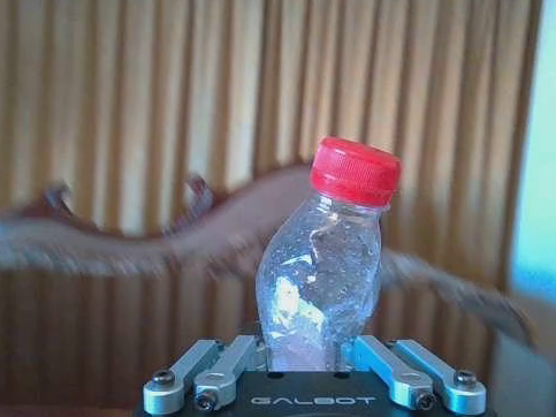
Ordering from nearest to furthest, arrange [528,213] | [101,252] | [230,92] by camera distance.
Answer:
[101,252] → [528,213] → [230,92]

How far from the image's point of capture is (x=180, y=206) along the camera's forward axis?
2385mm

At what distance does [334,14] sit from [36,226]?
1.825 m

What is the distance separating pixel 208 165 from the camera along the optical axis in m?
2.416

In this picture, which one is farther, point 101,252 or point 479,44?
point 479,44

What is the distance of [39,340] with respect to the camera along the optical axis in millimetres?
2381

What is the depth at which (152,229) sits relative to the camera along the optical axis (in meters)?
2.384

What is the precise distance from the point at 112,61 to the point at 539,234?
7.292 feet

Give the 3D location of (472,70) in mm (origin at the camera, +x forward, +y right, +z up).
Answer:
(2551, 1089, 770)

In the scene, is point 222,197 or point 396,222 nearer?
point 222,197

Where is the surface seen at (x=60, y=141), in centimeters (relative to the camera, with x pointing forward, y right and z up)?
(234.7, -113.2, 35.0)

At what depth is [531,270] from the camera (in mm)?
2019

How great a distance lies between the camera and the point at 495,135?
2574 mm

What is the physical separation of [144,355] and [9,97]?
150.8cm

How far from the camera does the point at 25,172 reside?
2.344 metres

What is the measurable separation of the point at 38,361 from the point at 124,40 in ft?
5.798

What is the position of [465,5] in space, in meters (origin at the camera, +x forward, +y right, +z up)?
(2.528, 1.036, 1.122)

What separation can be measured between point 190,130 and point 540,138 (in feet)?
5.545

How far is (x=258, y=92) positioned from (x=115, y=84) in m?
0.740

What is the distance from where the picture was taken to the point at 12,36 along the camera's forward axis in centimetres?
229.8

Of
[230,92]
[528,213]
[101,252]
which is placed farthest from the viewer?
[230,92]

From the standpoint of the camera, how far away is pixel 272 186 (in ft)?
6.274
